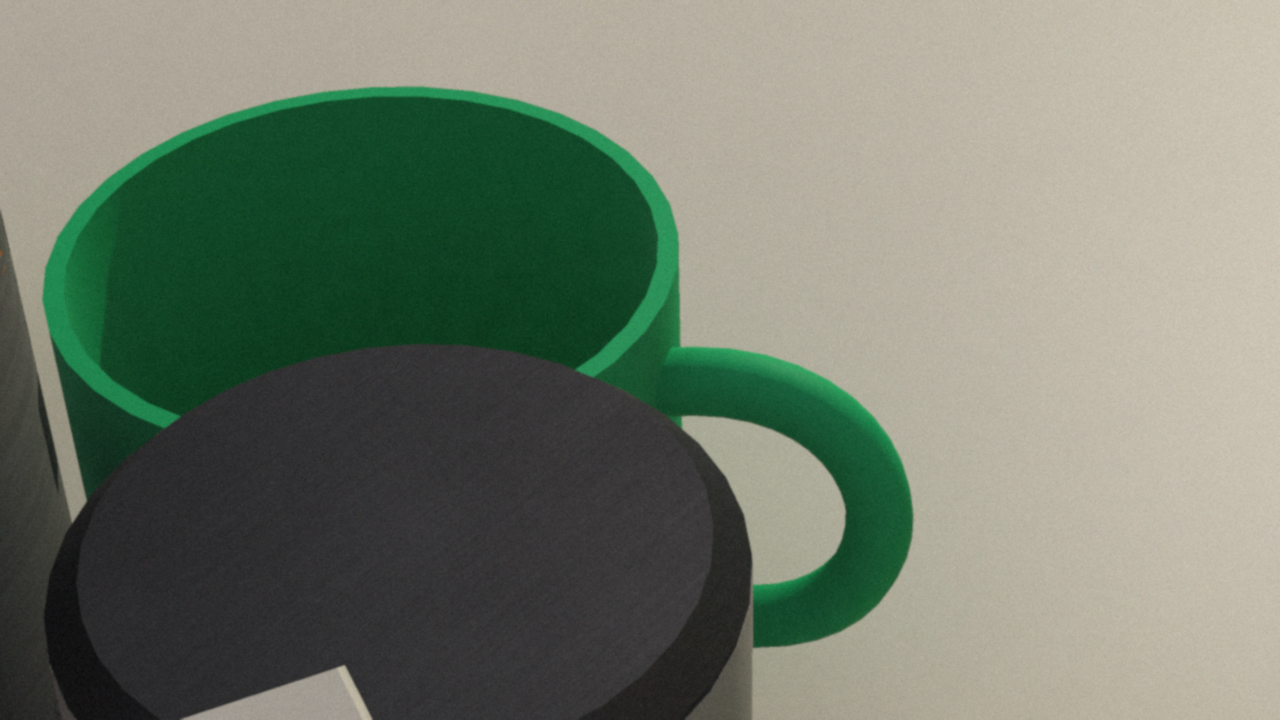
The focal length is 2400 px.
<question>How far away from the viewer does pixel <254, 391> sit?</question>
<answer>Around 270 mm.</answer>
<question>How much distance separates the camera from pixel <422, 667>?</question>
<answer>Around 234 mm.</answer>
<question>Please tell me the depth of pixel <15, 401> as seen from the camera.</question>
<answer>Around 276 mm.</answer>
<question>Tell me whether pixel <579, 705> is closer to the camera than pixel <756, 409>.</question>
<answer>Yes.</answer>
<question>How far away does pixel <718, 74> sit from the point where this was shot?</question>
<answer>Around 534 mm.</answer>
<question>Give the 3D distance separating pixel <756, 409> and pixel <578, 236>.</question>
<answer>Around 60 mm.</answer>
